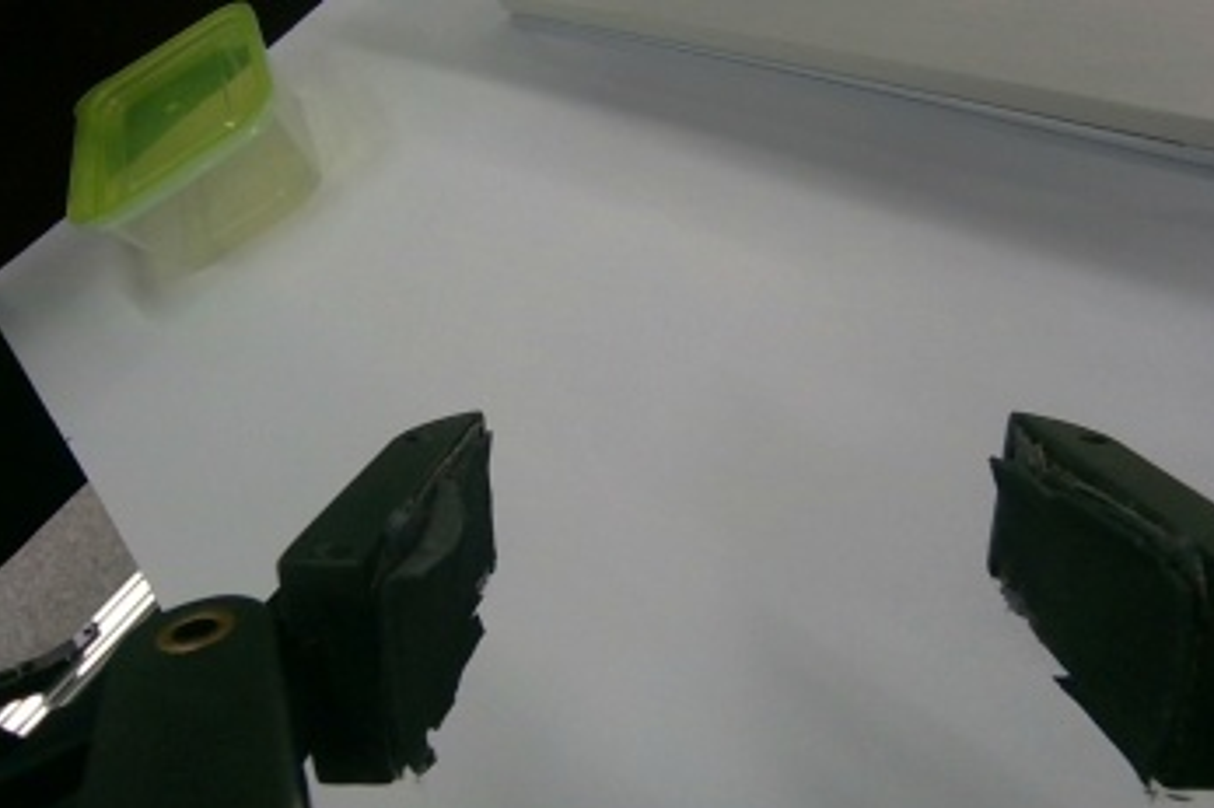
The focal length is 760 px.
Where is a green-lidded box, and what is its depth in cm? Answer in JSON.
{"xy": [190, 155], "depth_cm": 33.1}
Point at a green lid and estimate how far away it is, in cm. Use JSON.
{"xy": [166, 117], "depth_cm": 40.0}
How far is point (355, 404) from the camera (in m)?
0.287
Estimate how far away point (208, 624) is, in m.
0.068
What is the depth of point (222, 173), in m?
0.346
